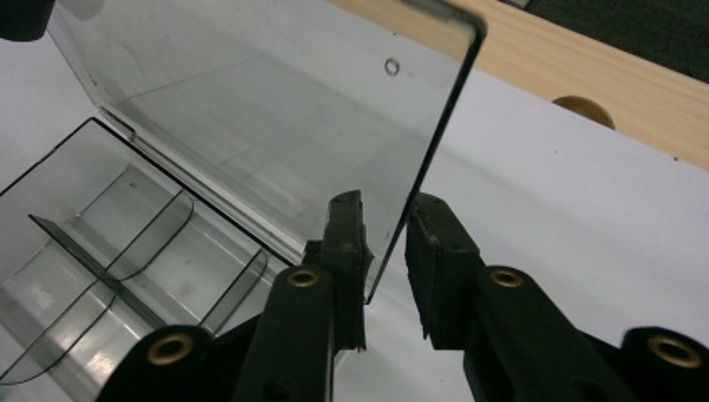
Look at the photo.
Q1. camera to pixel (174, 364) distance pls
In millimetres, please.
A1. 54 millimetres.

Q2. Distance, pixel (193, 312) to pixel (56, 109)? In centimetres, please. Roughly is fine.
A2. 19 centimetres.

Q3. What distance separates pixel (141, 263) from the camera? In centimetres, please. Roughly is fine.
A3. 20 centimetres.

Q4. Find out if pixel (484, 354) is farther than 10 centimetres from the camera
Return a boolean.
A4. False

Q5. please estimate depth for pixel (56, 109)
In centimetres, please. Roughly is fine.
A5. 26 centimetres.

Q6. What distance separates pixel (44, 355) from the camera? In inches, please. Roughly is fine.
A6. 8 inches.

